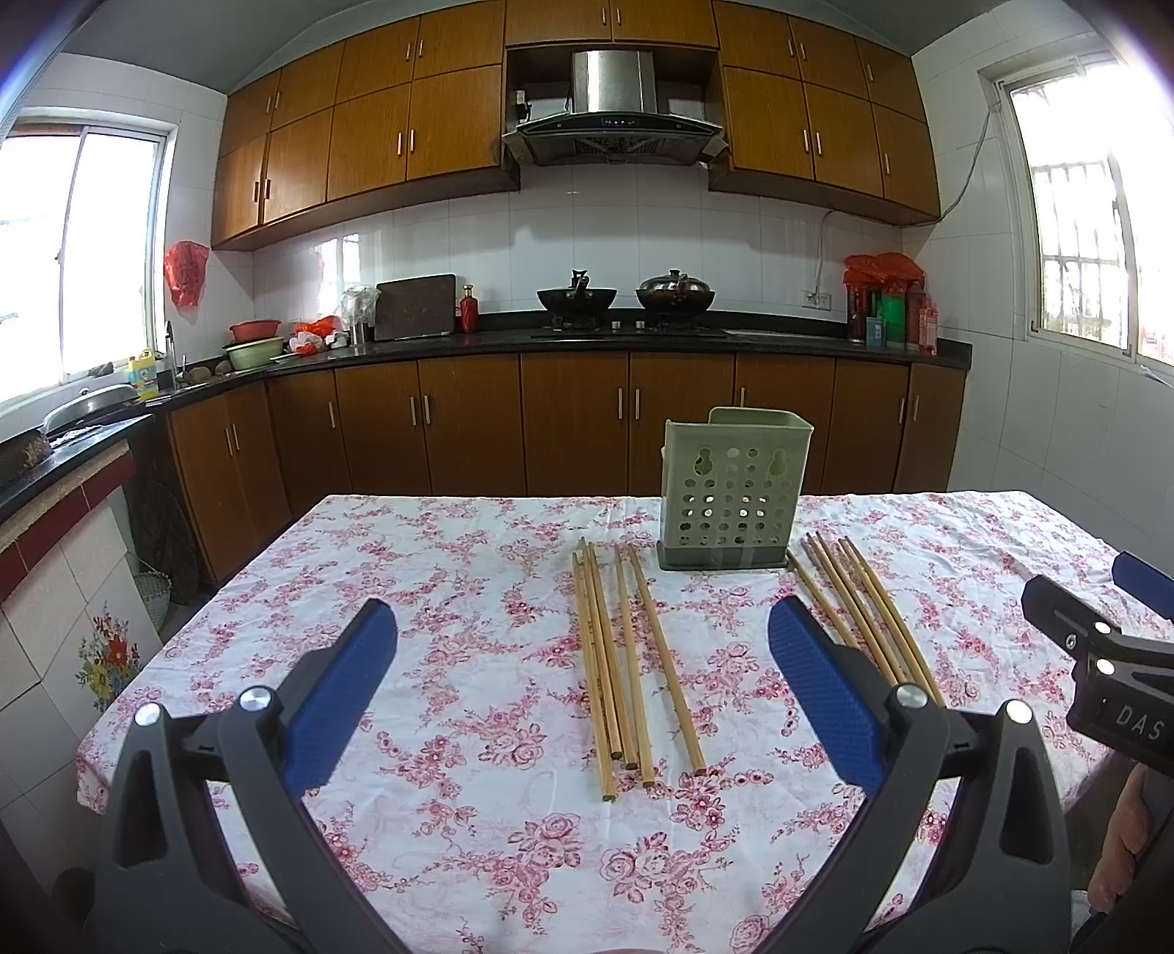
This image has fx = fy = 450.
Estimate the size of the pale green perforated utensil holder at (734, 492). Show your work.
Real span ≈ 15.8 cm
Opposite edges: (731, 569), (740, 406)
Span in pixels = sqrt((740 - 731)^2 + (569 - 406)^2) = 163 px
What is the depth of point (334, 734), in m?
0.07
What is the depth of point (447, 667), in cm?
29.5
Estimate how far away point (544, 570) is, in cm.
42.2
